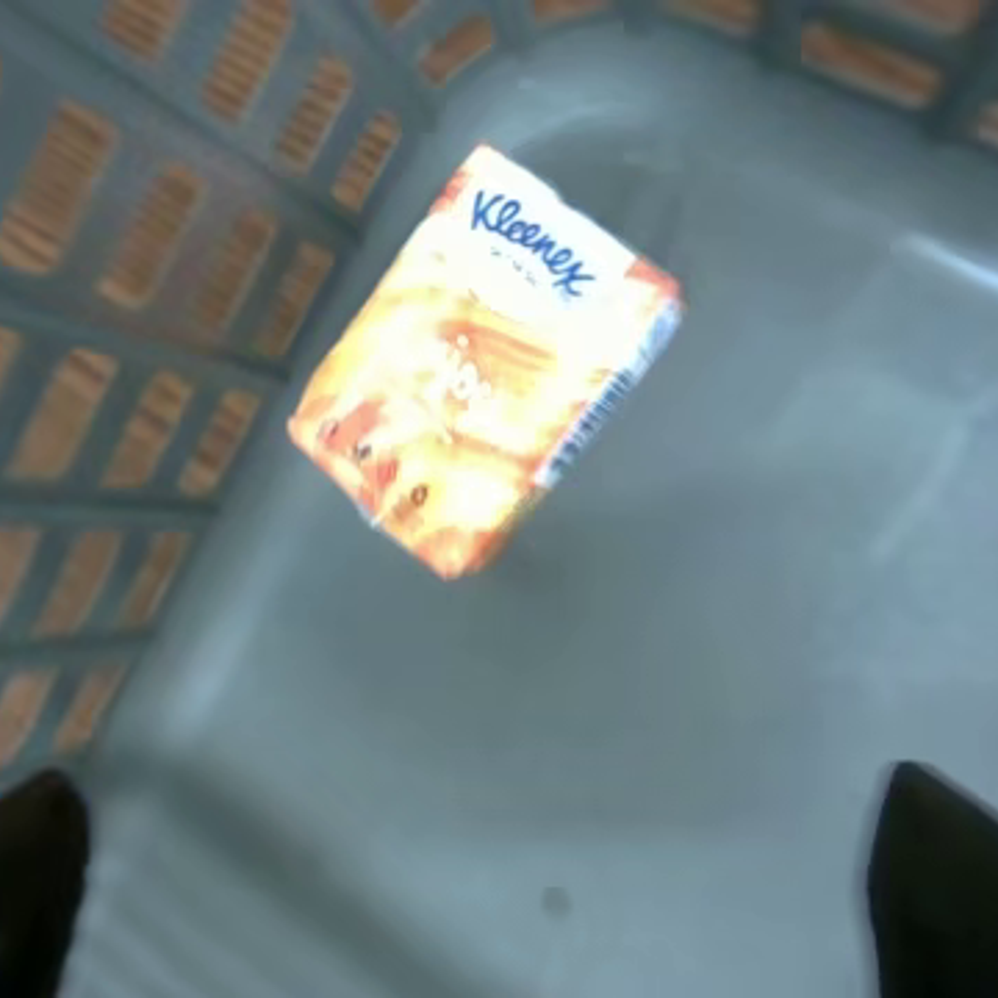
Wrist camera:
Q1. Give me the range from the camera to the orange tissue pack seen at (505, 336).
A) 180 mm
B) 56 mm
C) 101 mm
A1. A

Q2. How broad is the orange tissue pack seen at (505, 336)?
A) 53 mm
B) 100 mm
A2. A

